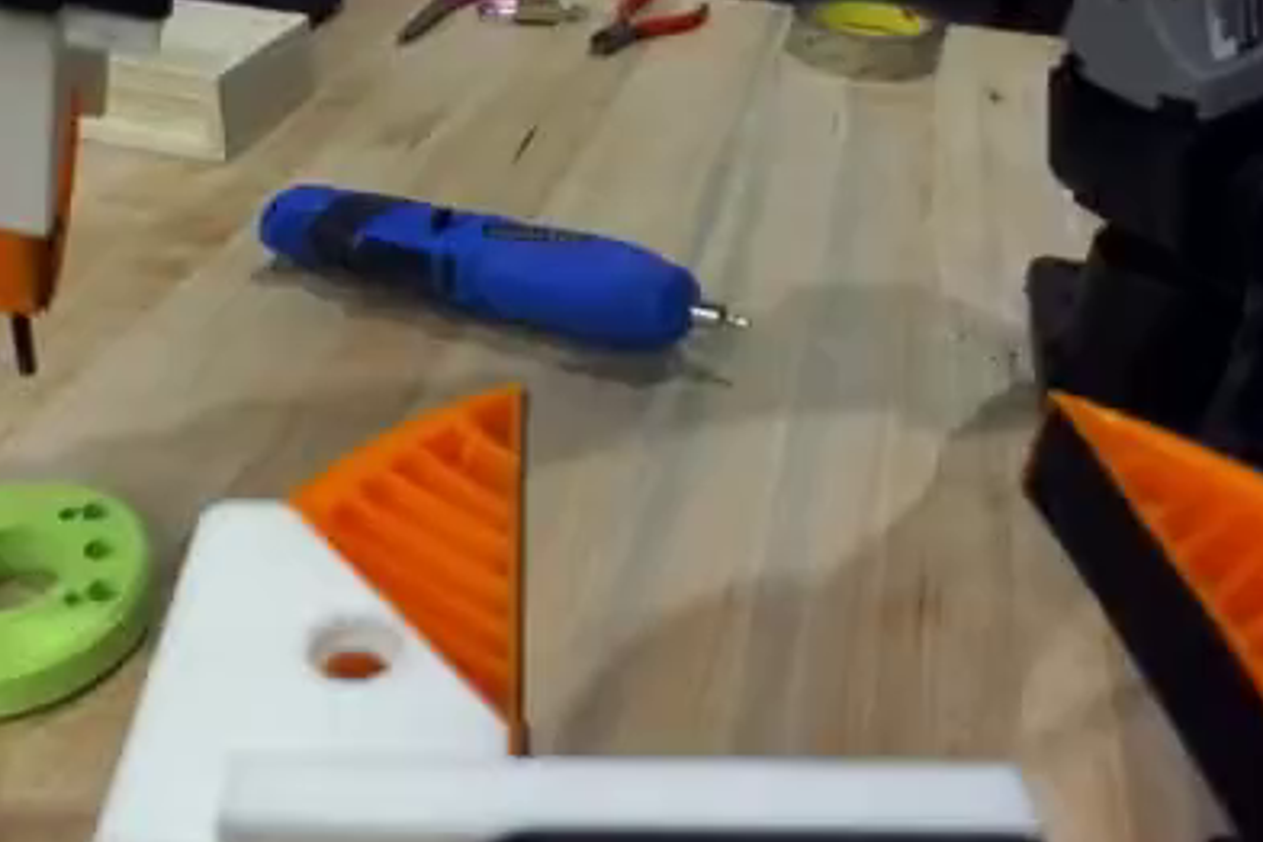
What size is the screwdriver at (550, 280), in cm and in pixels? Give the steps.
True size ≈ 22.3 cm
Opposite edges: (263, 217), (740, 323)
Size in the image = √((740 - 263)² + (323 - 217)²) = 489 px
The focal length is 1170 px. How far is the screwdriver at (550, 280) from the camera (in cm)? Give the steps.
Distance from the camera = focal length · true size / size in the image = 1170 · 22.3 / 489 = 53.4 cm
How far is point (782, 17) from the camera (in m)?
0.899
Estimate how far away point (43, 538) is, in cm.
37.7
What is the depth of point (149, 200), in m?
0.614
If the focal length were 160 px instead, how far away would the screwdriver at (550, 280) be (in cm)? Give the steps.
Distance from the camera = focal length · true size / size in the image = 160 · 22.3 / 489 = 7.3 cm
